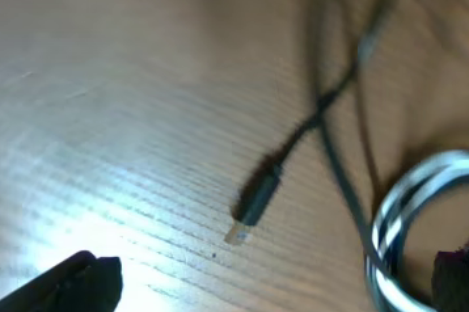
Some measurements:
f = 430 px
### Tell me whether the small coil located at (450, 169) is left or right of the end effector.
Right

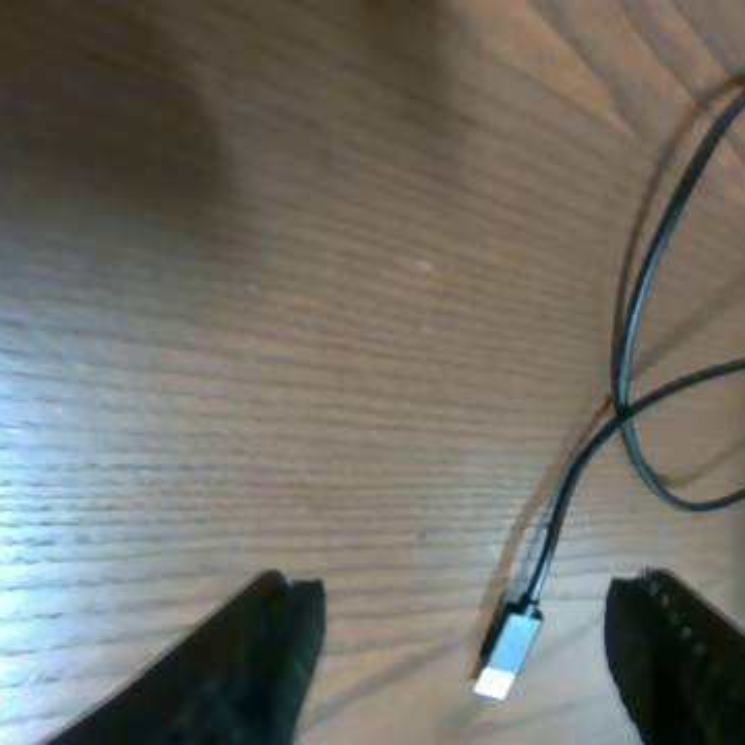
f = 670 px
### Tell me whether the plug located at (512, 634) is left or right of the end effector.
Right

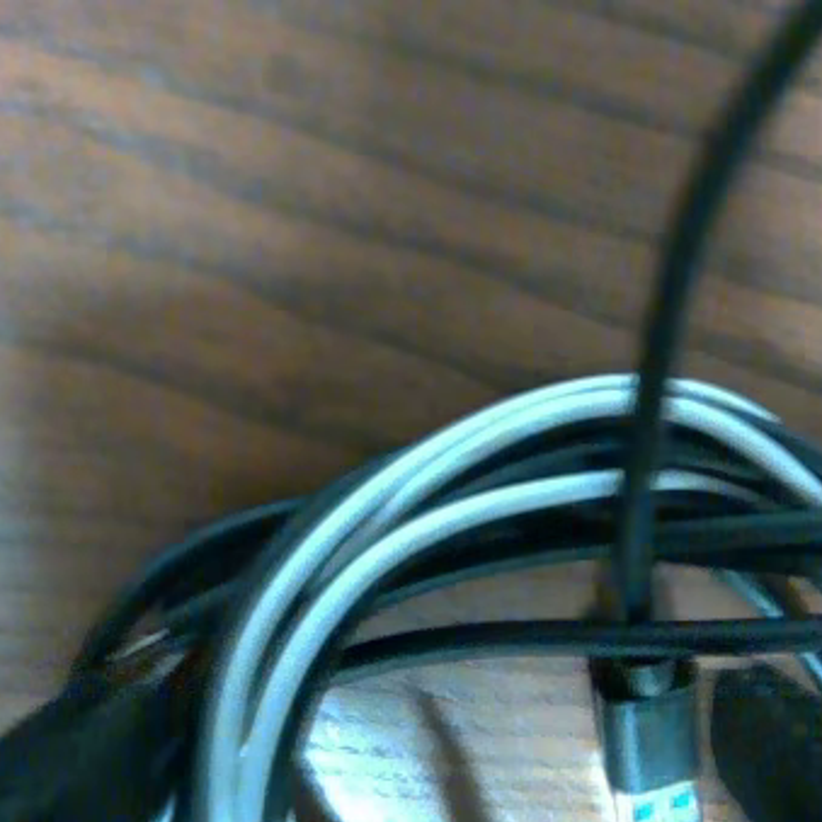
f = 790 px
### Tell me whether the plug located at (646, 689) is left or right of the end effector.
Right

